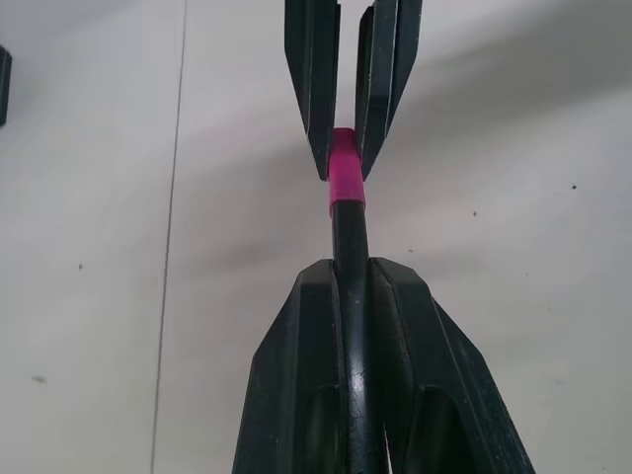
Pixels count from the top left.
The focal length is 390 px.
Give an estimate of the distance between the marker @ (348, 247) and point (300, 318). My estimate is 0.030 metres.
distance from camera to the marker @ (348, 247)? The depth is 0.093 metres.
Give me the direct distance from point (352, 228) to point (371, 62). Just about 0.043 metres.
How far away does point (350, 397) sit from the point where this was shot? It's about 0.071 metres away.
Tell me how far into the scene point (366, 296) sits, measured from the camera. Somewhere near 0.086 metres.
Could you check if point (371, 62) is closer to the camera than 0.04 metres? No.
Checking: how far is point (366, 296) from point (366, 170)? They're about 0.047 metres apart.
